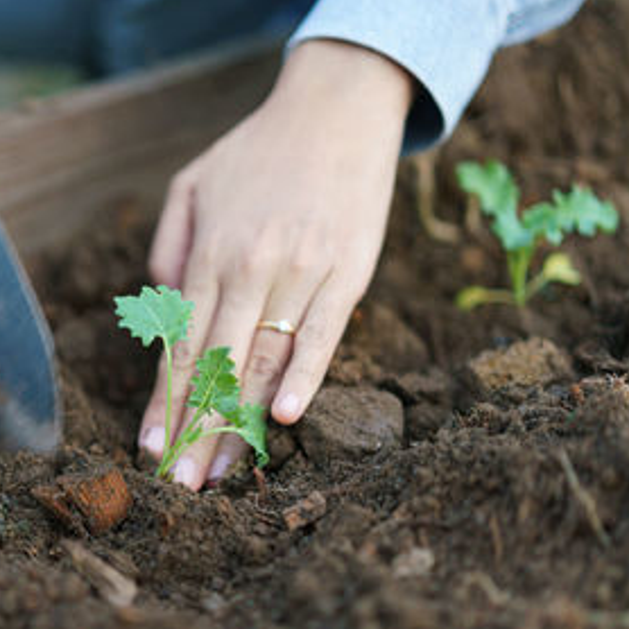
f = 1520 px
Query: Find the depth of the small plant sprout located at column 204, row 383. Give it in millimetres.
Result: 548
